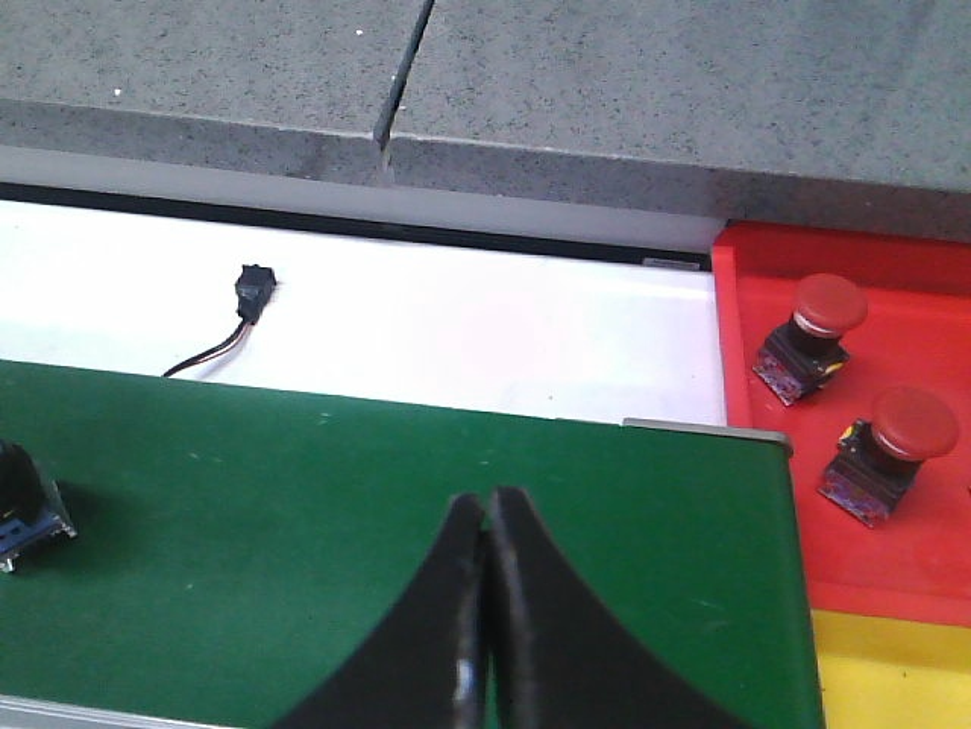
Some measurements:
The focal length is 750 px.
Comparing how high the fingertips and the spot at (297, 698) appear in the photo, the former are higher.
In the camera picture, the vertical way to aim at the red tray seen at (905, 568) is down.
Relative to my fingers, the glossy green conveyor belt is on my left.
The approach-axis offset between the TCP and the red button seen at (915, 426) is 215 mm.
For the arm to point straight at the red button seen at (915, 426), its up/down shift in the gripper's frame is 85 mm down.
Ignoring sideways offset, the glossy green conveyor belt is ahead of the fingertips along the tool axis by 177 mm.
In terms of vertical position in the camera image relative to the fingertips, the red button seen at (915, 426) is further up.
